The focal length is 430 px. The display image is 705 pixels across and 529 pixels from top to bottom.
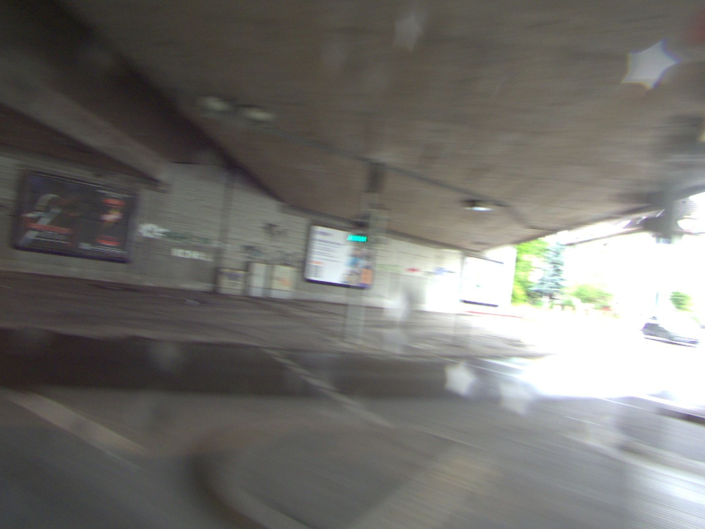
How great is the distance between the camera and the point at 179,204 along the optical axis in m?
17.7

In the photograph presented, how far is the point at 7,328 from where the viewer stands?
22.7 feet

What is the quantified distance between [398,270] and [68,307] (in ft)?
56.5

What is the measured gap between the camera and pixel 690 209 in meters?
4.91

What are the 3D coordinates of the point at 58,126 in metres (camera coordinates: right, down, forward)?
(-8.00, -3.63, 11.48)

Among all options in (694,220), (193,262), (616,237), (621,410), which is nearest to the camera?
(694,220)

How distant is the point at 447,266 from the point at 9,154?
21072 mm

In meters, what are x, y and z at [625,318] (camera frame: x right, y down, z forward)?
(25.80, 4.98, 42.80)

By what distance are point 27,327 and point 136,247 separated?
10.3 m

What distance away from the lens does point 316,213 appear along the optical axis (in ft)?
69.3

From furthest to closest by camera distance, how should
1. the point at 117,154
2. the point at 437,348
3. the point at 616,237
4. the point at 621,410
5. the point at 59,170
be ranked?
the point at 616,237 → the point at 59,170 → the point at 117,154 → the point at 437,348 → the point at 621,410

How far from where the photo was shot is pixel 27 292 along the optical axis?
1042 cm

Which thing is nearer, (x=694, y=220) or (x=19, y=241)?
(x=694, y=220)

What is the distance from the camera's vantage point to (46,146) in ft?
44.3

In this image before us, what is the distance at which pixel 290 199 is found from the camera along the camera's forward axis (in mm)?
18336

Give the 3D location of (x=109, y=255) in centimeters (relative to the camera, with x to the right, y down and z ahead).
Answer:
(-938, -32, 1627)

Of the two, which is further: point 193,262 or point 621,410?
point 193,262

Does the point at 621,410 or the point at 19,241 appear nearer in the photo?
the point at 621,410

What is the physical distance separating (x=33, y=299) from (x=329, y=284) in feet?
44.7

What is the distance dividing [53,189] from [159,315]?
30.4ft

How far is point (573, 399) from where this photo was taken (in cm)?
726

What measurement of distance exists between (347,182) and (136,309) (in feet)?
23.0

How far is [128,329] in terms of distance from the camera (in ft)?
25.4
